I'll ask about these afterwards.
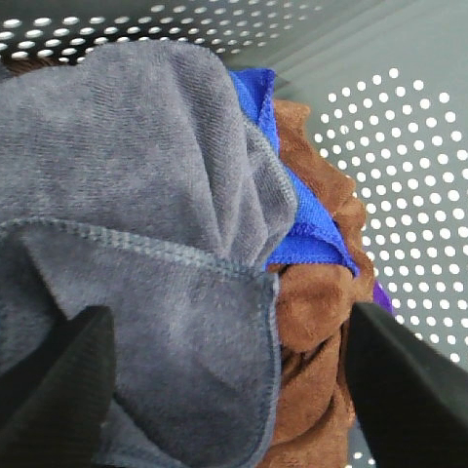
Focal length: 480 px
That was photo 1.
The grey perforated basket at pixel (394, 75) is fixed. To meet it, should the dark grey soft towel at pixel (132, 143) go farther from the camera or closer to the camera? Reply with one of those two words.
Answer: farther
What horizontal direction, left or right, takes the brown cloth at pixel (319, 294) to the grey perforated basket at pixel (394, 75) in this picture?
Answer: right
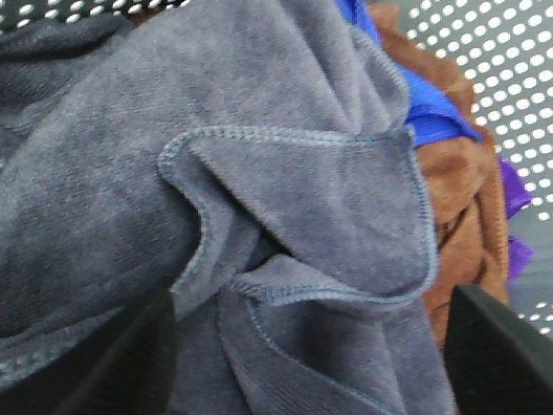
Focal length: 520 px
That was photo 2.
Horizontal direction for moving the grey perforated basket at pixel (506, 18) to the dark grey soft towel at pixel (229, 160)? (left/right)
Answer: left
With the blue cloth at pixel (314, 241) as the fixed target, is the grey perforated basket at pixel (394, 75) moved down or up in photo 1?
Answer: down
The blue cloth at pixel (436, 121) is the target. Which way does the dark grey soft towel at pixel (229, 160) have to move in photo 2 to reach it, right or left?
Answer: right
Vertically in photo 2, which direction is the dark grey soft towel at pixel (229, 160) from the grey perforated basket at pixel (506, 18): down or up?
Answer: down
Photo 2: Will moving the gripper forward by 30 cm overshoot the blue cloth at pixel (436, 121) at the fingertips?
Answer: yes
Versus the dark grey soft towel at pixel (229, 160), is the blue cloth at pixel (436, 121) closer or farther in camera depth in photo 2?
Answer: farther
